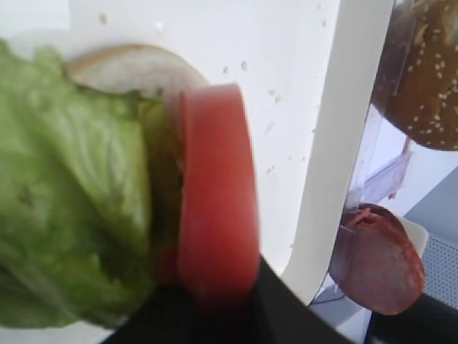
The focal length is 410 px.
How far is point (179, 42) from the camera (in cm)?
14.1
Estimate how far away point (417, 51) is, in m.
0.214
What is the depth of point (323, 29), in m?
0.207
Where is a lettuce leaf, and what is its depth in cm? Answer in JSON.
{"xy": [49, 173], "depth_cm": 8.7}
